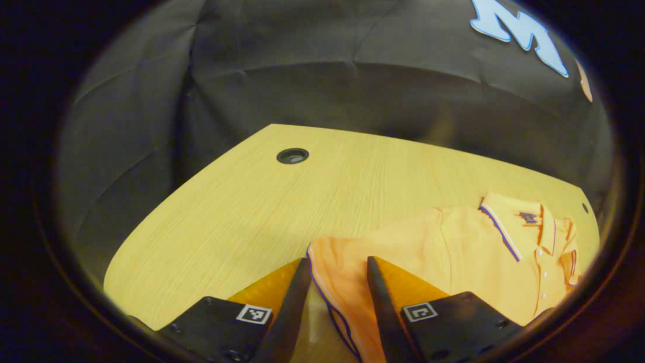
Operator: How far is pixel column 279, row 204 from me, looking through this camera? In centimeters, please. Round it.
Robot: roughly 21 centimeters
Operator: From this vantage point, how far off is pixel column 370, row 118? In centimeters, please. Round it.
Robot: roughly 42 centimeters
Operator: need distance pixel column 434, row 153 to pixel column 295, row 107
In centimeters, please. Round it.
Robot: roughly 37 centimeters
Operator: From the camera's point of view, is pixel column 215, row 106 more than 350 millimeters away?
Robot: yes
